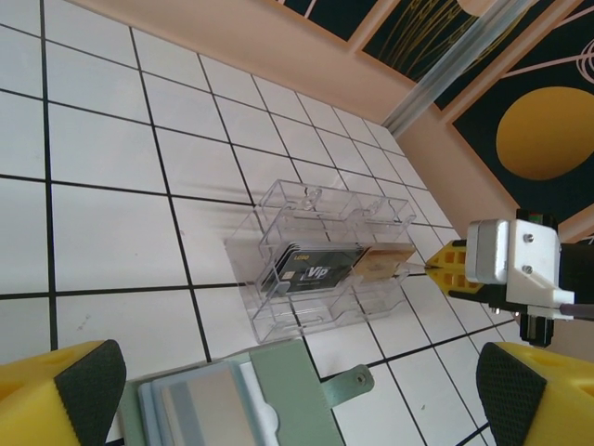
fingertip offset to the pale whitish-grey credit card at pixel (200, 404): left 6.6 cm, down 14.4 cm and forward 9.6 cm
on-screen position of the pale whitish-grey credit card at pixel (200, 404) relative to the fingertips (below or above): below
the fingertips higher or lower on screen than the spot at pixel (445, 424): higher
